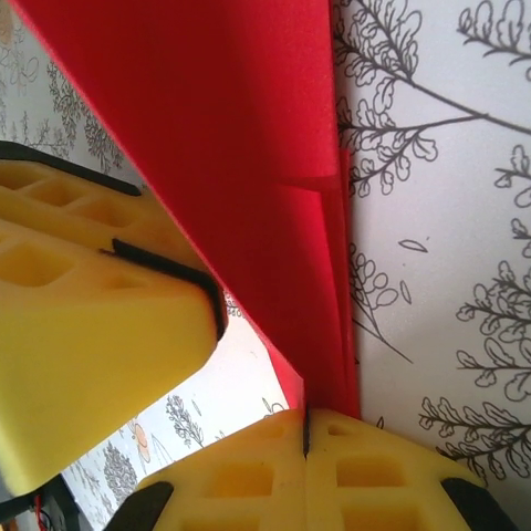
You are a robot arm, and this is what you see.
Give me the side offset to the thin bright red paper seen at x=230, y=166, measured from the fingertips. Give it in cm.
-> 1.4 centimetres to the left.
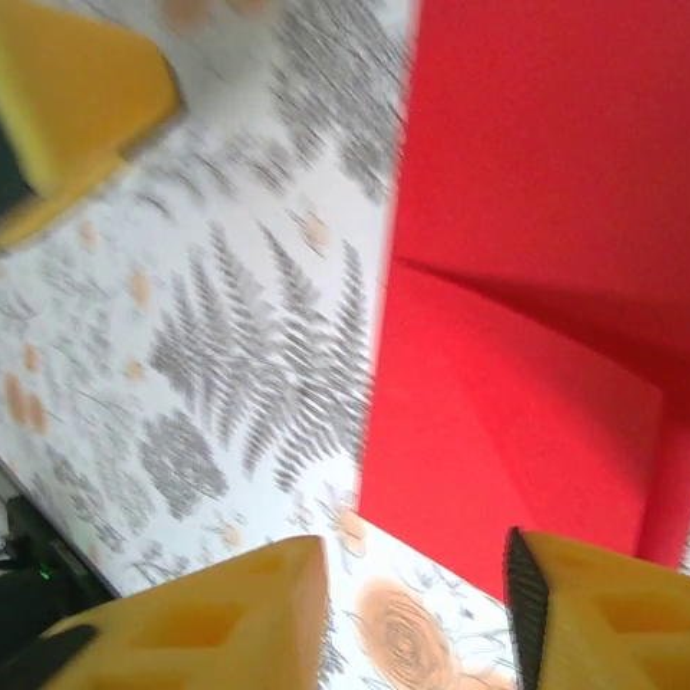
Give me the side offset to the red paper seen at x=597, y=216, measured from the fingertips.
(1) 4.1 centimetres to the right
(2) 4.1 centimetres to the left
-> 1
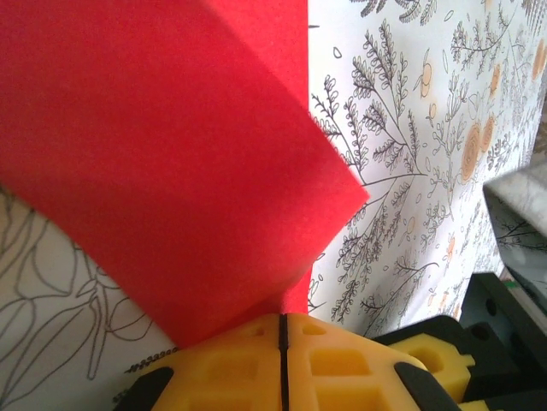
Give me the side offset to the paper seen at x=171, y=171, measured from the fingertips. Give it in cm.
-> 2.0 centimetres to the left.
